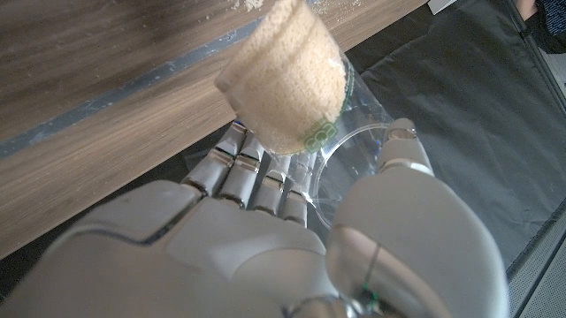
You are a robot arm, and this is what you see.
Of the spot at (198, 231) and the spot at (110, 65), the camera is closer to the spot at (198, 231).
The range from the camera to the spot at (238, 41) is 8.3 inches.
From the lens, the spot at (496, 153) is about 26.3 inches away.
